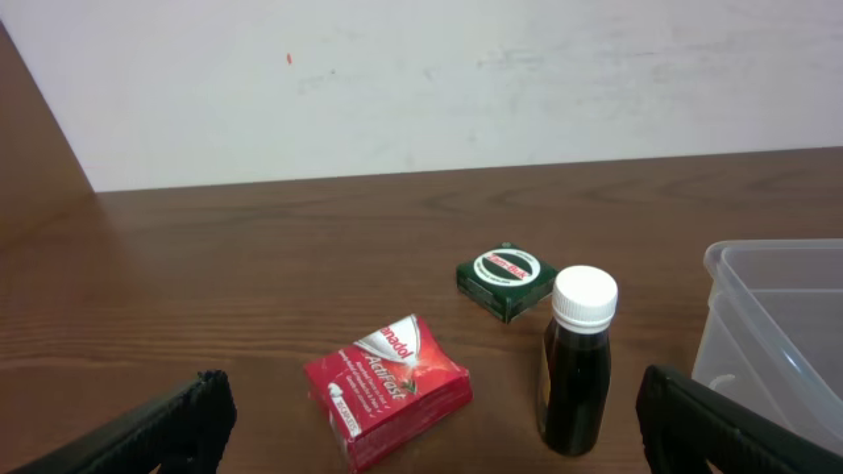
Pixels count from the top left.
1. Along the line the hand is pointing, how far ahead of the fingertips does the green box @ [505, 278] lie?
23.5 cm from the fingertips.
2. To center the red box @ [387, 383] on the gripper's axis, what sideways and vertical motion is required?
Move 2.2 cm left and 12.4 cm down.
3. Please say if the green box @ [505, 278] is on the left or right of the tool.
Right, that's it.
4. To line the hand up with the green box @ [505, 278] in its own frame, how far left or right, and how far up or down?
It's 6.7 cm right and 11.5 cm down.
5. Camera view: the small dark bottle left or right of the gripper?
Hmm, right.
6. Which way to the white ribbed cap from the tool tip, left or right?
For the white ribbed cap, it's right.
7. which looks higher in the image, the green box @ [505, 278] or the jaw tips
In the image, the green box @ [505, 278] appears higher than the jaw tips.
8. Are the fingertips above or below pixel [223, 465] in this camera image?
In the camera image, the fingertips are above pixel [223, 465].
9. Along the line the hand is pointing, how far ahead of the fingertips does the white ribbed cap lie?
10.5 cm in the pointing direction.
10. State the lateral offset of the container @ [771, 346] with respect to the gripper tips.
I'd say 16.7 cm right.
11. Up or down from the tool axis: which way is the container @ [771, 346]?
Go down.
